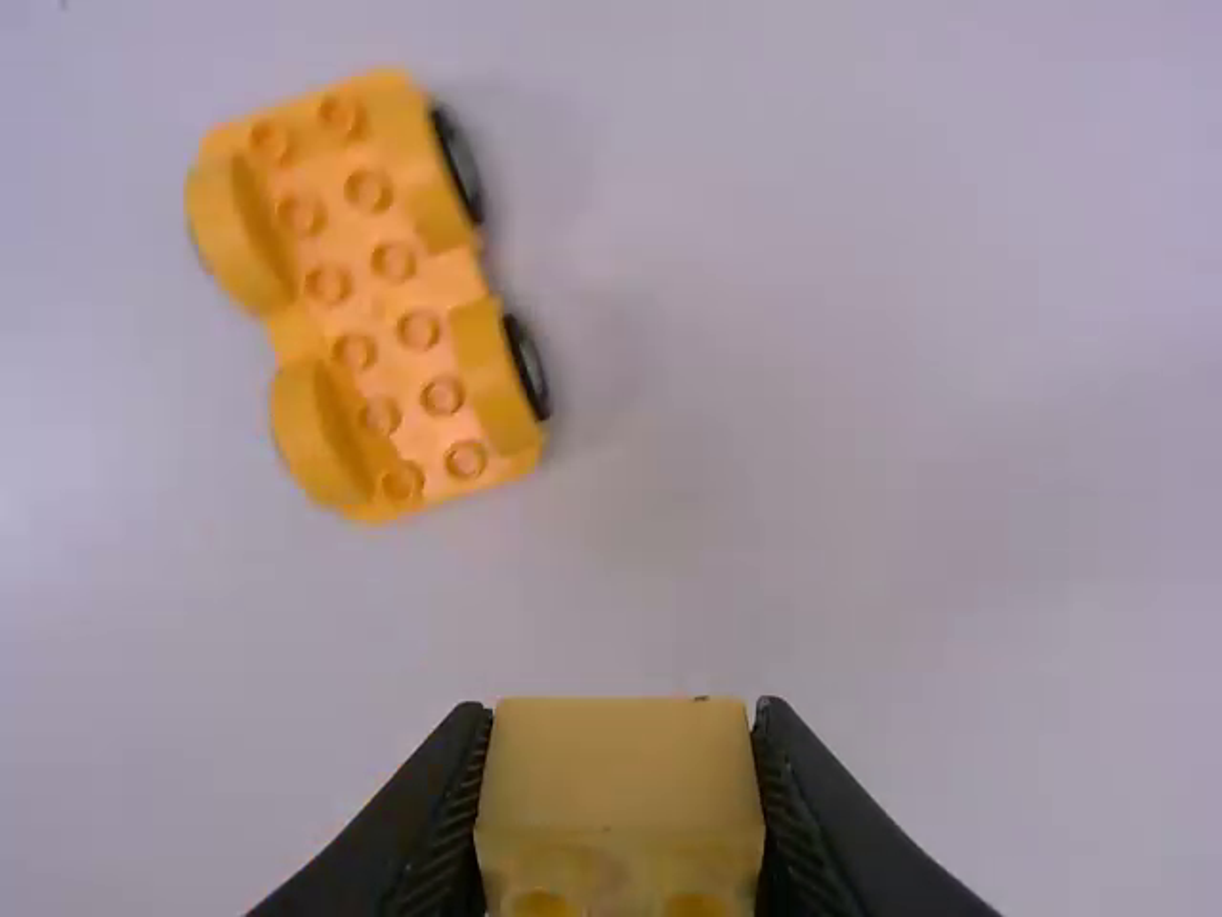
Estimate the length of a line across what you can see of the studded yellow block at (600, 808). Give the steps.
Physical span ≈ 3.0 cm
Edges: (480, 808), (758, 808)
Span in the image = 758 − 480 = 278 px
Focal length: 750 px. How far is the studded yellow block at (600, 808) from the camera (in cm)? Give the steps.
Distance from the camera = focal length × physical span / span in the image = 750 × 3.0 / 278 = 8.1 cm
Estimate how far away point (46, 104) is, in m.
0.183
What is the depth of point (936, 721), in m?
0.210
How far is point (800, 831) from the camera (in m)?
0.068
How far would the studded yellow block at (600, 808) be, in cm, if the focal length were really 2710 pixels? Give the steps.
Distance from the camera = focal length × physical span / span in the image = 2710 × 3.0 / 278 = 29.2 cm
